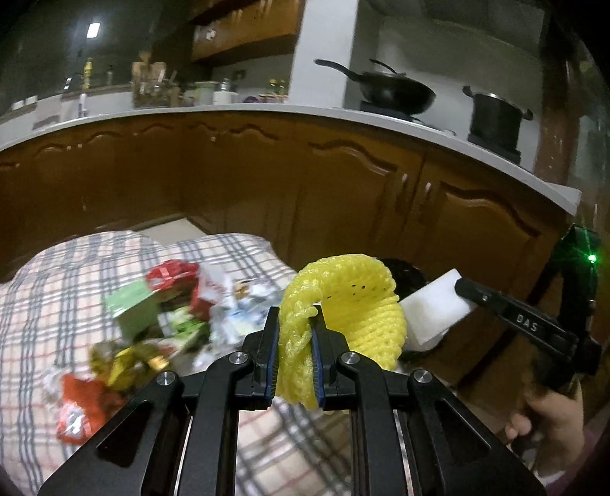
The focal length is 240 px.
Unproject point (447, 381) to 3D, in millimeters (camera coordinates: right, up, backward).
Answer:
(548, -497, -687)

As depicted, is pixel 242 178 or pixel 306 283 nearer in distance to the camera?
pixel 306 283

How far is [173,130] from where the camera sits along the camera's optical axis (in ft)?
3.916

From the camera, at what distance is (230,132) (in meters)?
0.990

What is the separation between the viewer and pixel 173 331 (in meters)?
0.227

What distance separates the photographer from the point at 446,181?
0.540 metres

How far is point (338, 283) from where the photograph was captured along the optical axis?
12.4 centimetres

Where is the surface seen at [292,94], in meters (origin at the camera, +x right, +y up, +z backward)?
(-0.057, 0.805, -1.069)

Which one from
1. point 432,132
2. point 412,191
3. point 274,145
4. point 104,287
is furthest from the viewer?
point 274,145

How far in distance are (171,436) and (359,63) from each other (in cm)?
128.9

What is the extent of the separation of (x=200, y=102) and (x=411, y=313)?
1.781 metres

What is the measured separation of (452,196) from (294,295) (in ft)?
2.004

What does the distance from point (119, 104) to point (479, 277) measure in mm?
2211

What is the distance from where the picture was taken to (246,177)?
1010 millimetres

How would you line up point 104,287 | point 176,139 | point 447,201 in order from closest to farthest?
point 104,287, point 447,201, point 176,139

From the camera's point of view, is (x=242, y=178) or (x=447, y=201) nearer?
(x=447, y=201)

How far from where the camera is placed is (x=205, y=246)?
1.359 feet

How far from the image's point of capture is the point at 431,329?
19.4 centimetres

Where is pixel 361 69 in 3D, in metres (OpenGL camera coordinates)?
(0.286, 0.860, -0.899)

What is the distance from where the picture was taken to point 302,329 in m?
0.101

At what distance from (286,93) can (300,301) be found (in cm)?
157.4

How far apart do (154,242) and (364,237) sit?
613mm

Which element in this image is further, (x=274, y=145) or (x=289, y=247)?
(x=289, y=247)
